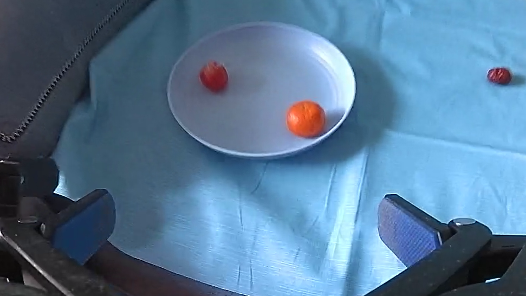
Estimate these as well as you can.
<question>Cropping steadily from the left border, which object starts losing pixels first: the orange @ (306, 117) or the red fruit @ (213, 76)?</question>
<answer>the red fruit</answer>
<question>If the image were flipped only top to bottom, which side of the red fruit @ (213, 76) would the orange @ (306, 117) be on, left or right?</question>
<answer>right</answer>
